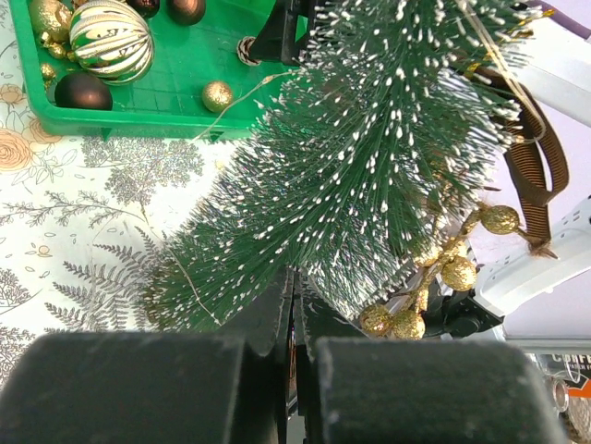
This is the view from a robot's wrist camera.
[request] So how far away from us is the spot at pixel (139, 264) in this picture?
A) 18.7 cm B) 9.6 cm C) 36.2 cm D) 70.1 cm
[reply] C)
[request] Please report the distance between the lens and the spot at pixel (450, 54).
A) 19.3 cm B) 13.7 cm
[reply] B)
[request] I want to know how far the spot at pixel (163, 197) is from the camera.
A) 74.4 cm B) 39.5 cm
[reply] B)
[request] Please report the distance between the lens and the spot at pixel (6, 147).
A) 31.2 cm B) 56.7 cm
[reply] A)
